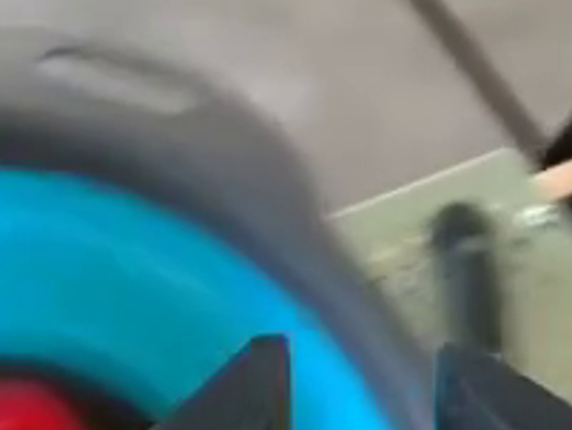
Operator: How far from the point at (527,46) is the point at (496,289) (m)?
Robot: Approximately 1.8 m.
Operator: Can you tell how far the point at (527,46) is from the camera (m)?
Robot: Approximately 1.9 m.
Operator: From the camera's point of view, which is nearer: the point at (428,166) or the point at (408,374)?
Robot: The point at (408,374).
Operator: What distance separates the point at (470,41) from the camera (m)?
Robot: Approximately 1.9 m.
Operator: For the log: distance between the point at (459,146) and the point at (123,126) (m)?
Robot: Approximately 1.6 m.
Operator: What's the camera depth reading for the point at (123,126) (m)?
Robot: Approximately 0.2 m.
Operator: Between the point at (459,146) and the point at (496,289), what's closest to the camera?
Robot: The point at (496,289).
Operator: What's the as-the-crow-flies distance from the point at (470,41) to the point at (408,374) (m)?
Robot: Approximately 1.8 m.
